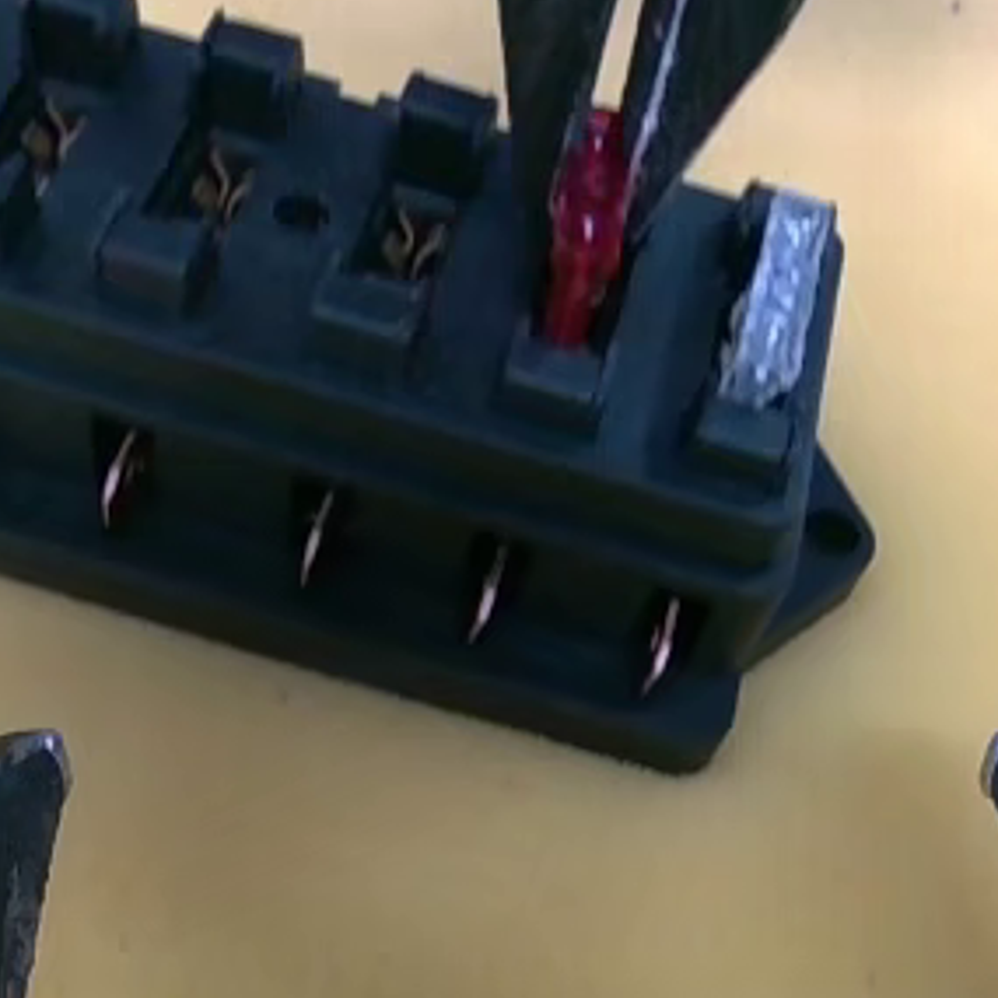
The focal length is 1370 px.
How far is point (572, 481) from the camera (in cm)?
9.9
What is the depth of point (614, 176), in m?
0.102
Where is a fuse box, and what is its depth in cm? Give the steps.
Pixel: (264, 411)
Opposite edges: (205, 632), (367, 103)
Size in the image = √((367 - 205)² + (632 - 103)²) = 553 px
True size ≈ 4.5 cm
Depth = focal length × true size / size in the image = 1370 × 4.5 / 553 = 11.1 cm
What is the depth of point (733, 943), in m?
0.108
